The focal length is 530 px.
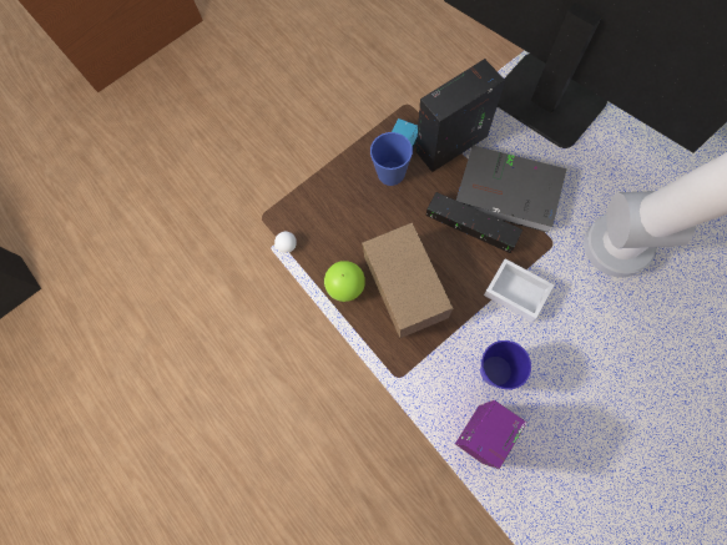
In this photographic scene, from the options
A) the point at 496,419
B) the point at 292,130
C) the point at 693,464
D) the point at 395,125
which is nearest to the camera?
the point at 496,419

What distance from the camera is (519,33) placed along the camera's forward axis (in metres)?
1.12

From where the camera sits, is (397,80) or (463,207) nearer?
(463,207)

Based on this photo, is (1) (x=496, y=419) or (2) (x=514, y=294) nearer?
(1) (x=496, y=419)

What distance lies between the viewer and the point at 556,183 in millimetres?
1129

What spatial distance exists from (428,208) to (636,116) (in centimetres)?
45.2

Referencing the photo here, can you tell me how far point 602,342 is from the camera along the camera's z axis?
1.06 m

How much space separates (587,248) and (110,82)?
74.48 inches

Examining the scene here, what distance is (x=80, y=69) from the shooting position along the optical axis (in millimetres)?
1946

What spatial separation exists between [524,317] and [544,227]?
0.642 ft

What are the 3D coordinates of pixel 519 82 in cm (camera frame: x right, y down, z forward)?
(36.0, -43.7, 123.2)

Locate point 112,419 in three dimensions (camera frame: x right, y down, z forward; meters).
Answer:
(-0.805, 0.473, 1.707)

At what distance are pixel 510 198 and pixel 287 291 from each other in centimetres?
90.9

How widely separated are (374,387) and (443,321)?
67.2 centimetres

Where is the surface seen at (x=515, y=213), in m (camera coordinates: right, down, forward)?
(0.316, -0.122, 1.114)

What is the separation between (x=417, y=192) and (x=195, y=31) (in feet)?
4.88

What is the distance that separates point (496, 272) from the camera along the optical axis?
1.09m

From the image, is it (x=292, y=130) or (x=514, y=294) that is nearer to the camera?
(x=514, y=294)

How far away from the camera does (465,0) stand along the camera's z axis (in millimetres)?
1147

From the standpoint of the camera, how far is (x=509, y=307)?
3.534ft

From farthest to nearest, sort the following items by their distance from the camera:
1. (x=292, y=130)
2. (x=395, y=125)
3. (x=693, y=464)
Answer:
1. (x=292, y=130)
2. (x=395, y=125)
3. (x=693, y=464)

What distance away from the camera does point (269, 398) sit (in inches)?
66.96

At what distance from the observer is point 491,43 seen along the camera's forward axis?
2046mm
